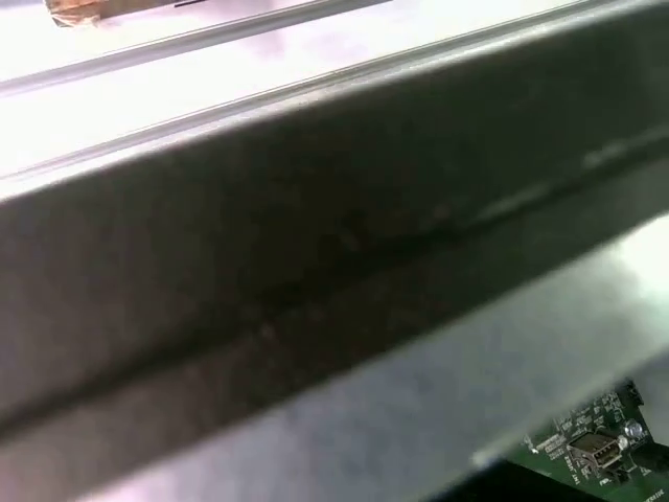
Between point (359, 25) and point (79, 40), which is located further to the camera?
point (359, 25)

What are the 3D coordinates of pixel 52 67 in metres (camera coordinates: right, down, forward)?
(-0.127, -0.085, 0.185)

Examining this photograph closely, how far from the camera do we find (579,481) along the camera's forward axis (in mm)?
180

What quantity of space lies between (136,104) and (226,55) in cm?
5.0

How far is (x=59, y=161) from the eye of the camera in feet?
0.594

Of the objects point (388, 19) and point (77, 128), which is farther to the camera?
point (388, 19)

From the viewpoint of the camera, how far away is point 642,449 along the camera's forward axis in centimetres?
18.6

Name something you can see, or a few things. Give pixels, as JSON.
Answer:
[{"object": "case wall", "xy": [314, 261]}]

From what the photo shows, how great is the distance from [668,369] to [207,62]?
0.904 feet

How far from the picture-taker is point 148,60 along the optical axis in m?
0.195

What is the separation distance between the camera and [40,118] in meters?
0.181

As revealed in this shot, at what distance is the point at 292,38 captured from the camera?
21.3 cm

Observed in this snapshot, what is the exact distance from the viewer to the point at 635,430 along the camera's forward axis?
0.616ft

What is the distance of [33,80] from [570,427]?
0.936 feet

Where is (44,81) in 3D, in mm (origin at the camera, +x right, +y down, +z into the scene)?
(-130, -79, 184)

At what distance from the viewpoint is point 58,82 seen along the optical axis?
185mm

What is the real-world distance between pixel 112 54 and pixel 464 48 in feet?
0.605
